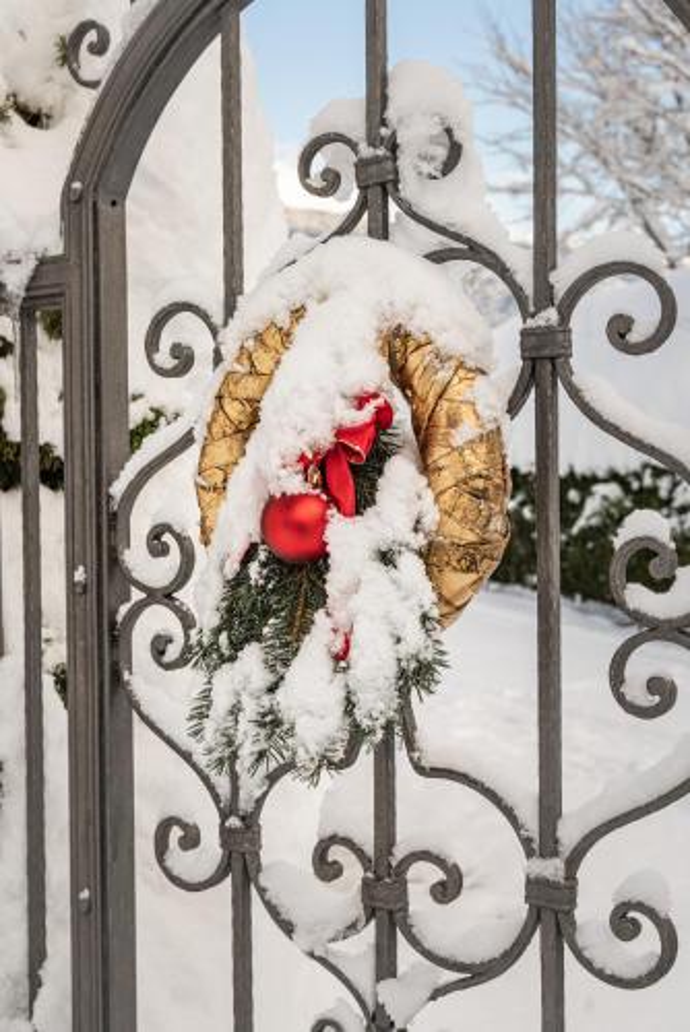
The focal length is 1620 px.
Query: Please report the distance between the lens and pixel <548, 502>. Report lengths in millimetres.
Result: Approximately 1594 millimetres.
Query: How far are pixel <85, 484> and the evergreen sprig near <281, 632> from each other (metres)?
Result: It's about 0.425 metres.
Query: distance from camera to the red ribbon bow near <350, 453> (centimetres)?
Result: The depth is 151.7 centimetres.
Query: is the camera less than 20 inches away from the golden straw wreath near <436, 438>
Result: No.
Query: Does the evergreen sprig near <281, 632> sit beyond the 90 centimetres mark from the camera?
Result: Yes.
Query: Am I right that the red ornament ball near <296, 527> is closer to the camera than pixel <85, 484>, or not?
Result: Yes.
